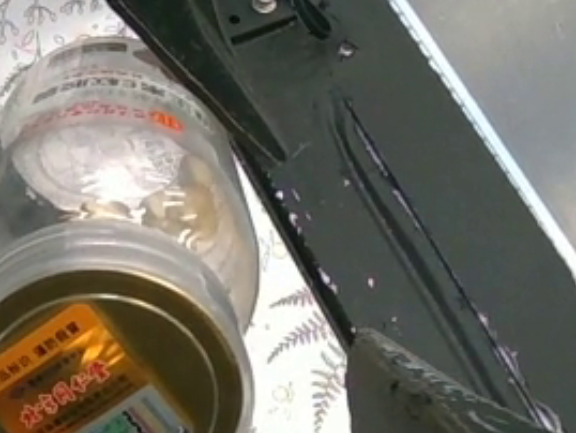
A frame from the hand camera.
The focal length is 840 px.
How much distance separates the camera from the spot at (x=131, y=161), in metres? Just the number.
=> 0.120
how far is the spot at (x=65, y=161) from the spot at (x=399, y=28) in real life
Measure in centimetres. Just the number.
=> 40.0
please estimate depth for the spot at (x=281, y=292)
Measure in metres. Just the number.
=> 0.421
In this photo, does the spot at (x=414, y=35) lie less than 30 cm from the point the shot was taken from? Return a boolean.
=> False
